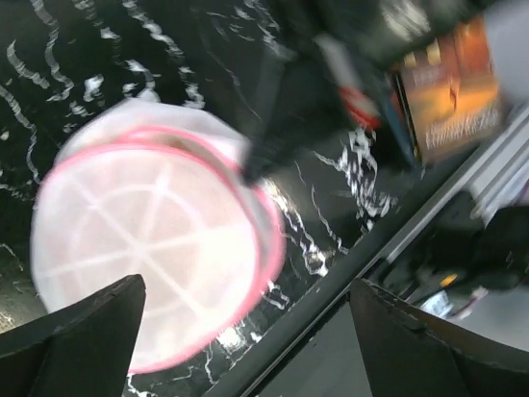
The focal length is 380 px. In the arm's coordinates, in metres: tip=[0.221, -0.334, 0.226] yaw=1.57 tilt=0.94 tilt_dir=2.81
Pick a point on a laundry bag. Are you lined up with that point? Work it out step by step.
Laundry bag: pixel (150, 239)
Spot straight below the gripper: (175, 261)
Error right in the picture ~ -0.016 m
Error up in the picture ~ 0.015 m
Picture right, in the arm's axes = (cos(yaw), sin(yaw)) = (cos(1.57), sin(1.57)) = (0.001, 1.000)
Picture up, in the arm's axes = (-sin(yaw), cos(yaw)) = (-1.000, 0.001)
Move = error right * picture right + error up * picture up = -0.016 * (0.001, 1.000) + 0.015 * (-1.000, 0.001) = (-0.015, -0.016) m
New position = tip + move = (0.221, -0.334) + (-0.015, -0.016) = (0.206, -0.350) m
Distance to move = sqrt((-0.015)**2 + (-0.016)**2) = 0.022 m
Lined up (within 0.02 m)? 0.022 >= 0.02, so no
